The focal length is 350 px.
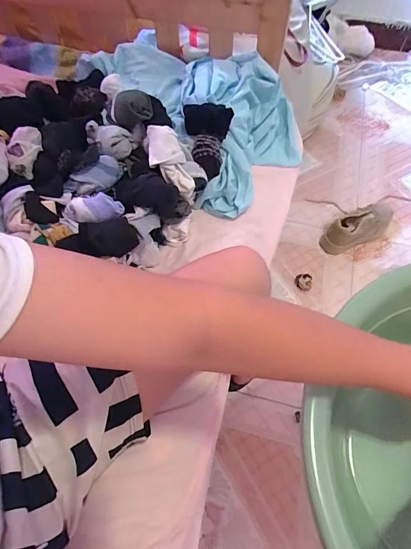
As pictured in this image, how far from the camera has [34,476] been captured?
421 millimetres

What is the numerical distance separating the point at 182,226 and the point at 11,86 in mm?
717

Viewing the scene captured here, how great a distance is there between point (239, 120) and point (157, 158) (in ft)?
0.784

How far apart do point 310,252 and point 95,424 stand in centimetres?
92.0

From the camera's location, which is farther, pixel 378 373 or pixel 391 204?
pixel 391 204

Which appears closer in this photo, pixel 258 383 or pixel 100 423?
pixel 100 423

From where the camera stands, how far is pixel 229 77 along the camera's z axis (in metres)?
0.765

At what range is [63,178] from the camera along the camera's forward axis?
68.2 cm

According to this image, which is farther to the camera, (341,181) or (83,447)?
(341,181)

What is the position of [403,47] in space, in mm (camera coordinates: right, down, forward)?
(969, -1109, 1700)

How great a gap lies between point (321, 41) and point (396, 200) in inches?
30.33

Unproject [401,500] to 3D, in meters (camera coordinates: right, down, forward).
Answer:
(0.263, 0.303, 0.467)

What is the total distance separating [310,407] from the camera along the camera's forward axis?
14.35 inches

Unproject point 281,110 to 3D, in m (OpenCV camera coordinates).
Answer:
(0.179, -0.387, 0.820)

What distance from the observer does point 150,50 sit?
87.9 centimetres

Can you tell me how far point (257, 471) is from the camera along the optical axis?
2.768 feet

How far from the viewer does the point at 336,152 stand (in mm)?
1388

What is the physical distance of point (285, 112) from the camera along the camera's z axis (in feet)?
2.708

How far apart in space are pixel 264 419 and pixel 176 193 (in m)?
0.631

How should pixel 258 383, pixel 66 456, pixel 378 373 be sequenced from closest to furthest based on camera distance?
pixel 378 373 → pixel 66 456 → pixel 258 383

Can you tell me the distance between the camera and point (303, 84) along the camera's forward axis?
1060mm

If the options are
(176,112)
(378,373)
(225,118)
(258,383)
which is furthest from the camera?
(258,383)

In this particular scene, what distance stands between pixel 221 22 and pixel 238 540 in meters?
1.199
